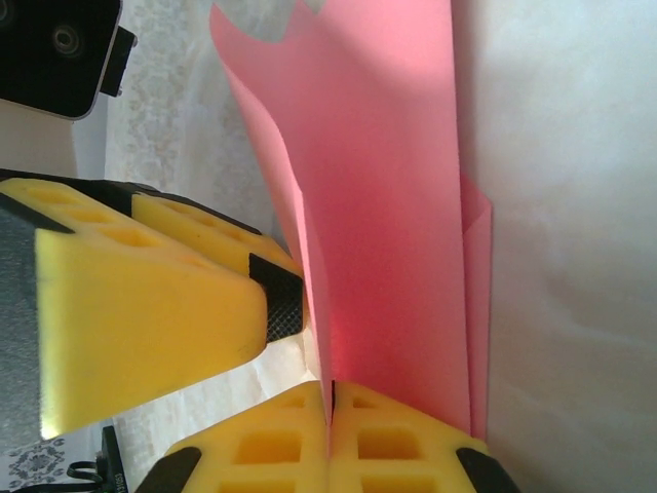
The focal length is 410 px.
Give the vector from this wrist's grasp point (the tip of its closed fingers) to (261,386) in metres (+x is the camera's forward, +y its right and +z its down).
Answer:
(0.054, -0.025, 0.014)

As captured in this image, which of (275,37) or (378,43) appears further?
(275,37)

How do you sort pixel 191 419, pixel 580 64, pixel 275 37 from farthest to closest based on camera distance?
pixel 191 419 → pixel 275 37 → pixel 580 64

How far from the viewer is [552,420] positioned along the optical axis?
64mm

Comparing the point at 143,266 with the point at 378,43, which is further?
the point at 378,43

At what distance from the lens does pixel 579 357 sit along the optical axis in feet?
0.199

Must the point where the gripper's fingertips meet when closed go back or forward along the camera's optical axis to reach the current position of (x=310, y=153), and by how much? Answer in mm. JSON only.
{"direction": "forward", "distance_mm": 23}

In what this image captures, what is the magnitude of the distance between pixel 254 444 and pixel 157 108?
27.1 cm

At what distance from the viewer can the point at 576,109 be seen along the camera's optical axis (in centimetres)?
6.1

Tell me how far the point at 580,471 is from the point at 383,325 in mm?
45

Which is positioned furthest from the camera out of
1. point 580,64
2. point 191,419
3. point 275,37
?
point 191,419

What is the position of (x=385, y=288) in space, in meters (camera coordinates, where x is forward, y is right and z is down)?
(0.093, 0.013, 0.009)

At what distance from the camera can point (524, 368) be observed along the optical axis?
67 millimetres

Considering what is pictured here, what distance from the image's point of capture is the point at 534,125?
0.066m

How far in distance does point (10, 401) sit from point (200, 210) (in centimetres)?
7.2

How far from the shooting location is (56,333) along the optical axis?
6.5 centimetres

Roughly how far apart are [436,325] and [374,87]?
0.184 ft

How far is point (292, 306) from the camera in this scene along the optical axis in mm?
98

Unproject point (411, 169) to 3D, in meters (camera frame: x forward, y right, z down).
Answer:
(0.086, 0.018, -0.017)

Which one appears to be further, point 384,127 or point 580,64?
point 384,127

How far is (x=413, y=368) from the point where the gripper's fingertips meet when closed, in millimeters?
21

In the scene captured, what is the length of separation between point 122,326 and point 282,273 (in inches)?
1.54

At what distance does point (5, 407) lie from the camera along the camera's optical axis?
0.068 meters

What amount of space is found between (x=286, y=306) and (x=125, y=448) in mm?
377

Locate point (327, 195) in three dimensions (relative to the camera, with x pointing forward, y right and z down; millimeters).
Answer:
(110, 0, -15)

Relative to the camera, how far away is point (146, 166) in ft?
1.010

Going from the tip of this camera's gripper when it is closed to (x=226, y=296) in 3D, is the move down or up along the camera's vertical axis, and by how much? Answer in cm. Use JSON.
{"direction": "up", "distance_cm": 2.7}
